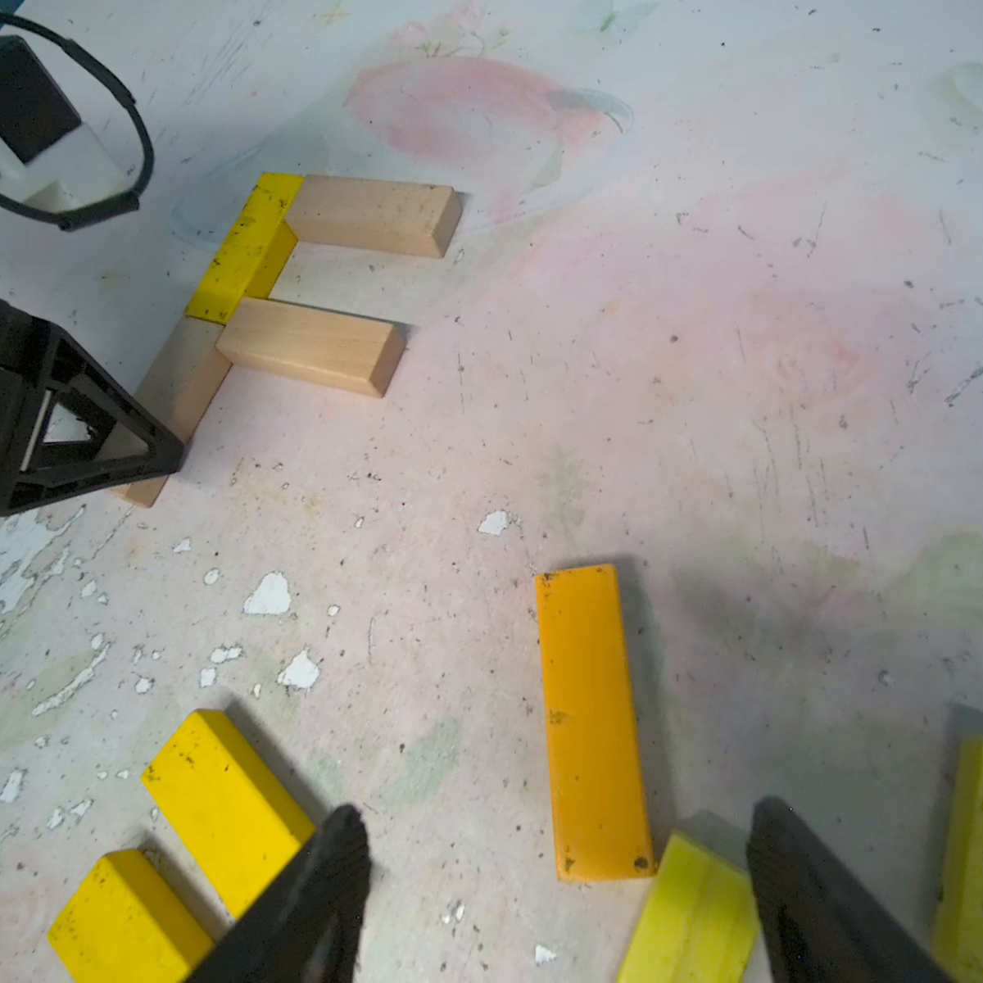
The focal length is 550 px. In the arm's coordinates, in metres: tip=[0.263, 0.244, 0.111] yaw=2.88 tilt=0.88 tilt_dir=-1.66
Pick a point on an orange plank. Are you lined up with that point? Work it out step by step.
Orange plank: at (593, 724)
Spot straight below the gripper: (603, 794)
Gap right in the picture ~ -0.002 m
Gap up in the picture ~ 0.019 m
Picture right, in the arm's axes = (cos(yaw), sin(yaw)) = (cos(2.88), sin(2.88)) = (-0.966, 0.259)
Picture up, in the arm's axes = (-sin(yaw), cos(yaw)) = (-0.259, -0.966)
Move = gap right * picture right + gap up * picture up = -0.002 * (-0.966, 0.259) + 0.019 * (-0.259, -0.966) = (-0.003, -0.019) m
Target = tip + move = (0.263, 0.244) + (-0.003, -0.019) = (0.260, 0.225) m
Length of the move = sqrt((-0.003)**2 + (-0.019)**2) = 0.019 m
Lined up (within 0.02 m)? 0.019 < 0.02, so yes
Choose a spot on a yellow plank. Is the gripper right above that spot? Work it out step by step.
Yellow plank: at (247, 246)
Spot straight below the gripper: (603, 794)
Gap right in the picture ~ -0.177 m
Gap up in the picture ~ 0.240 m
Picture right, in the arm's axes = (cos(yaw), sin(yaw)) = (cos(2.88), sin(2.88)) = (-0.966, 0.259)
Picture up, in the arm's axes = (-sin(yaw), cos(yaw)) = (-0.259, -0.966)
Move = gap right * picture right + gap up * picture up = -0.177 * (-0.966, 0.259) + 0.240 * (-0.259, -0.966) = (0.109, -0.278) m
Target = tip + move = (0.263, 0.244) + (0.109, -0.278) = (0.372, -0.034) m
Length of the move = sqrt(0.109**2 + (-0.278)**2) = 0.299 m
Lined up (within 0.02 m)? 0.299 >= 0.02, so no
